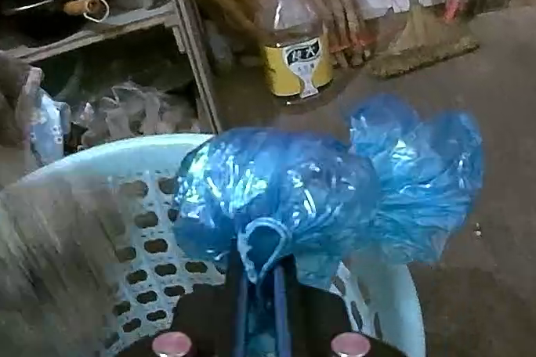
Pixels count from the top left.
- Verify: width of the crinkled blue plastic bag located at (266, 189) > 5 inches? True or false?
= False
